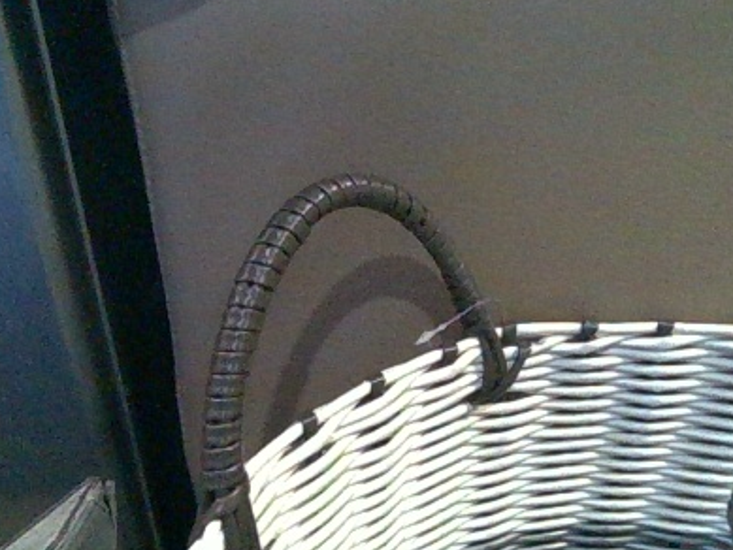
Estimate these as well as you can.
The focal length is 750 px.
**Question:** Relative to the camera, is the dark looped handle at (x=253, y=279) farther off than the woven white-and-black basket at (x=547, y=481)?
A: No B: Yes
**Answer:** A: No

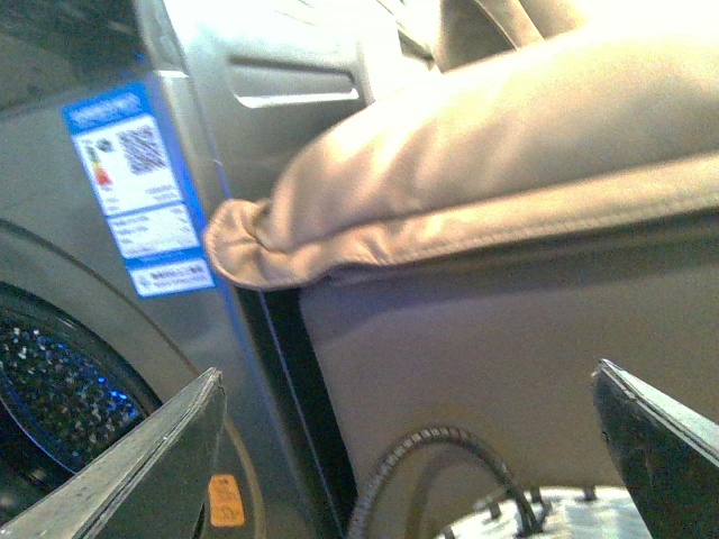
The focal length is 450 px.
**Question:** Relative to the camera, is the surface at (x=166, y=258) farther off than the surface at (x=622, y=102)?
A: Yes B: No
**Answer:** A: Yes

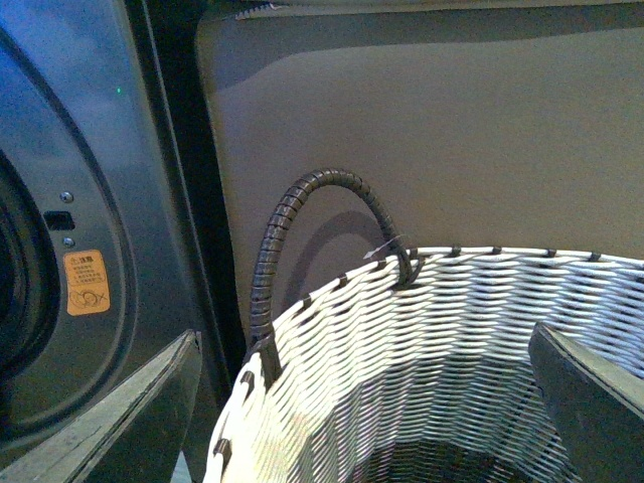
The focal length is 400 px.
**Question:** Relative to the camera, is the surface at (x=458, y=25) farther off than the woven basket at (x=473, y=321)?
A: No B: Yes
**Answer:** A: No

